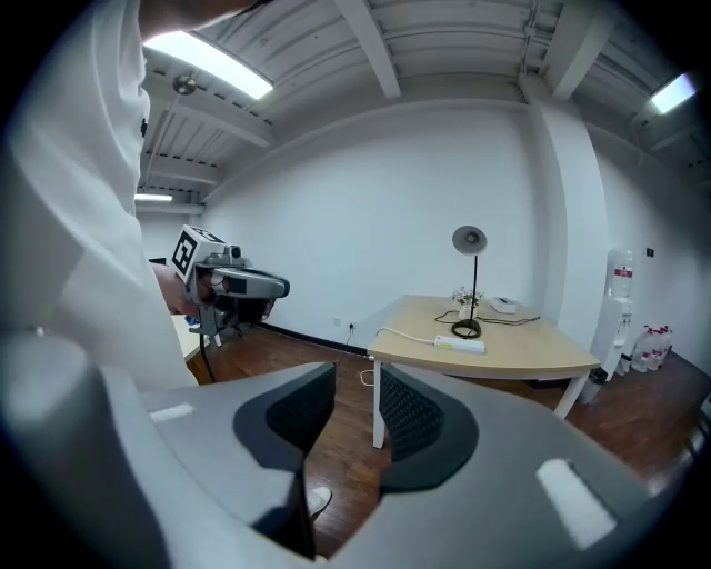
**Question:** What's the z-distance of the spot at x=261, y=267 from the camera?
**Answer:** 219 cm

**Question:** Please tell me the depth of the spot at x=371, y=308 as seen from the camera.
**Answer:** 161 cm

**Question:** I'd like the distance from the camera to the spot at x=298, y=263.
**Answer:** 190 cm

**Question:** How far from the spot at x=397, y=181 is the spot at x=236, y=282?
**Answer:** 154 cm

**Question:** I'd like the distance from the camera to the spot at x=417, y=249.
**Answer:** 135 cm

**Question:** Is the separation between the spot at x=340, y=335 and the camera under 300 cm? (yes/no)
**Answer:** Yes

